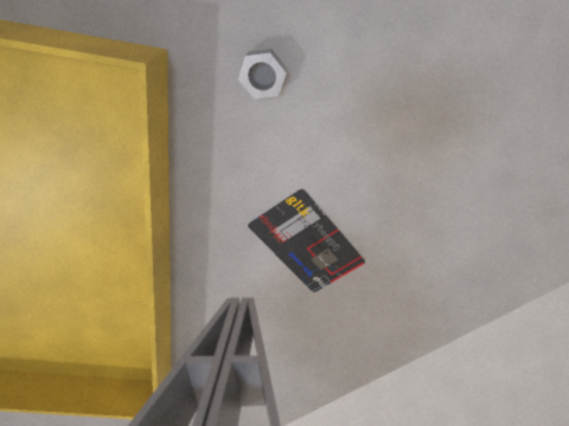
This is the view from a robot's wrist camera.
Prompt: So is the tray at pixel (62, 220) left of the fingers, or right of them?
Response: left

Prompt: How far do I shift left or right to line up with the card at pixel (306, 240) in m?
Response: right by 0.009

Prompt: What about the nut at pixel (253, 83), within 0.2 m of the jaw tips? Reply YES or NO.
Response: YES

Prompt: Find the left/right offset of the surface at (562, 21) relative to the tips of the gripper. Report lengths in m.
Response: right by 0.172

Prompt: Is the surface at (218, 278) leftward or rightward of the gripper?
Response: left

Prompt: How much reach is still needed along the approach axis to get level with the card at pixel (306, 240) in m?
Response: 0.174

